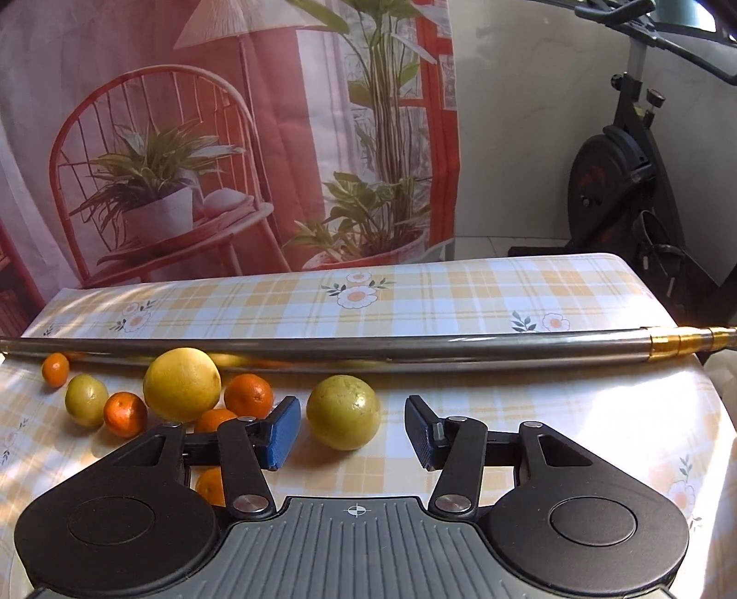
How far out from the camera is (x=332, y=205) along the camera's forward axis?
2.405 ft

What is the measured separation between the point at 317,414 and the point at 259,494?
0.462ft

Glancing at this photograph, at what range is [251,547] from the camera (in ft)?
0.15

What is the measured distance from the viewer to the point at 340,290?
351 millimetres

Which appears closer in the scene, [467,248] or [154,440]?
[154,440]

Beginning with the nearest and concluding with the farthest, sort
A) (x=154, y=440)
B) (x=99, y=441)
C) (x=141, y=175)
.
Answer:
(x=154, y=440) < (x=99, y=441) < (x=141, y=175)

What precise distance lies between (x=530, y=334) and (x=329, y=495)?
0.18 metres

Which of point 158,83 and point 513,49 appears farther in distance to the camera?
point 513,49

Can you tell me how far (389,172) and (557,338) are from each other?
2.070 ft

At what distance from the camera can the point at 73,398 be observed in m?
0.22

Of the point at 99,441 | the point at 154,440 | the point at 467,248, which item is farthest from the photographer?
the point at 467,248

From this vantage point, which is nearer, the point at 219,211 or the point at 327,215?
the point at 219,211

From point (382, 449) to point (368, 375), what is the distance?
0.06 m

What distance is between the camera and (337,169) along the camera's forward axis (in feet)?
2.25

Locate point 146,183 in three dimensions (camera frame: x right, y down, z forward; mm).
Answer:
(-375, -252, 504)

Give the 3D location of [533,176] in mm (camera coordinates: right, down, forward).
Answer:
(672, -547, 1080)

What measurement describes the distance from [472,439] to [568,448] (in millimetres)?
27

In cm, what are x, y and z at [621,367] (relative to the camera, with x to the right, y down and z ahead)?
(22.0, 3.8, 21.9)

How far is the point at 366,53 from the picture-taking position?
0.55 metres

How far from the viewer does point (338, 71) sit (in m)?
0.55

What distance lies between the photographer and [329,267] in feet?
2.70

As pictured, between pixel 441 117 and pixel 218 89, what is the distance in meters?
0.51

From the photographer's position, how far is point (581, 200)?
90.7 cm
